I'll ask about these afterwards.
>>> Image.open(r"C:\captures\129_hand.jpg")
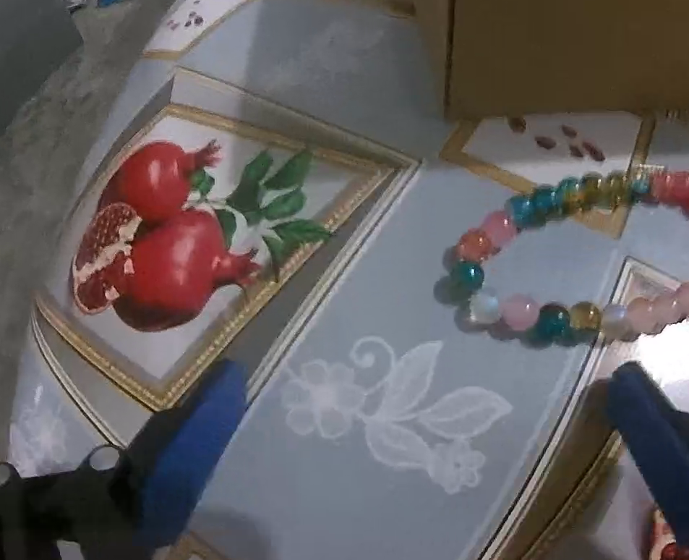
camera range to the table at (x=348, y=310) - 12.6 cm
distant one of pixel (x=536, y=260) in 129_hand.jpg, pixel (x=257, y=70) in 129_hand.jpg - Pixel (x=257, y=70) in 129_hand.jpg
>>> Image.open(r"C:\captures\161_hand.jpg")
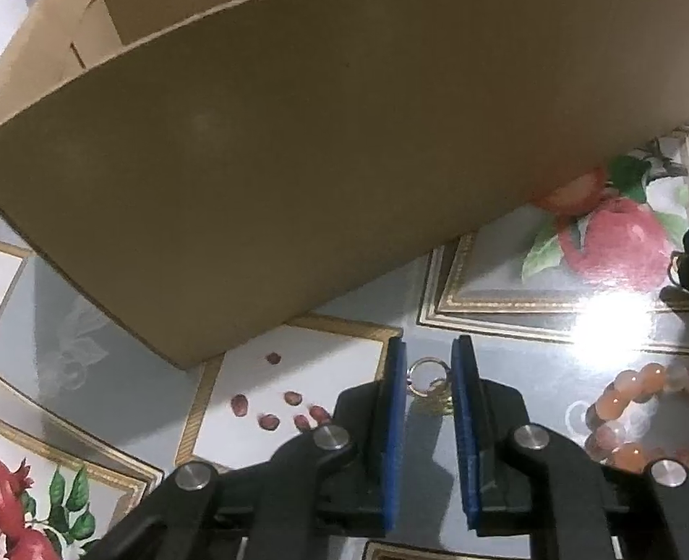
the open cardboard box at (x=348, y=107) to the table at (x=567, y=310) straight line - 10.4 cm
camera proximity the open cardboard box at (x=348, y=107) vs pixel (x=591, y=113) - The open cardboard box at (x=348, y=107)
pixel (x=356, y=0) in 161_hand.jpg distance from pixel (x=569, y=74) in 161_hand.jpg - 7.5 cm
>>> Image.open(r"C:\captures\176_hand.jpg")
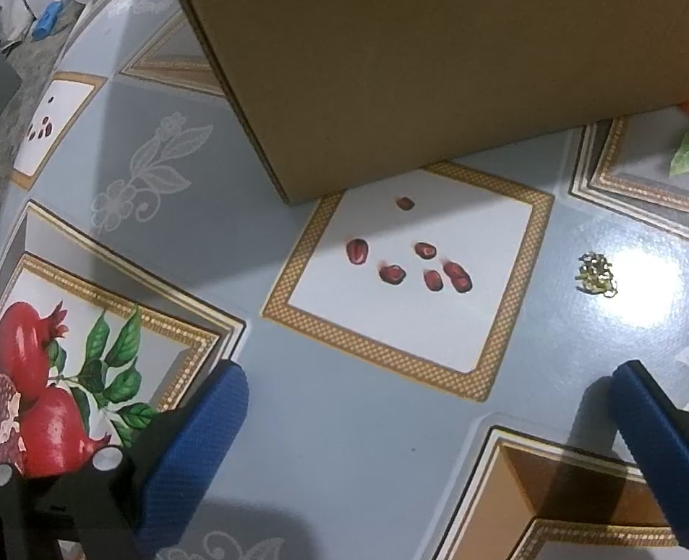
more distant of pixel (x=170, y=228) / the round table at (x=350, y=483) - Pixel (x=170, y=228)
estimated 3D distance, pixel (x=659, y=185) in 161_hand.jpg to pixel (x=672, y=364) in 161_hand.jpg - 8.6 cm
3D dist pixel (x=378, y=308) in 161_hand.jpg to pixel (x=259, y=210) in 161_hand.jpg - 6.4 cm
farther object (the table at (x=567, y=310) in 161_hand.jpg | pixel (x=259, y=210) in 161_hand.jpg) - The table at (x=567, y=310) in 161_hand.jpg
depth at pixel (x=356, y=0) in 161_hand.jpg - 7.1 cm
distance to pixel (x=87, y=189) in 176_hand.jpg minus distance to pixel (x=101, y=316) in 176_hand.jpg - 2.1 cm
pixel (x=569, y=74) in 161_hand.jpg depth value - 10.9 cm
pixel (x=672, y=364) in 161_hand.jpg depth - 12.2 cm
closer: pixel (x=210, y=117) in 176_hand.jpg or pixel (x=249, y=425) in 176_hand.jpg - Pixel (x=249, y=425) in 176_hand.jpg
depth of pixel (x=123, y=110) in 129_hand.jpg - 18.5 cm
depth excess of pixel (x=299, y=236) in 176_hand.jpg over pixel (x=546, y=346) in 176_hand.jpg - 2.5 cm
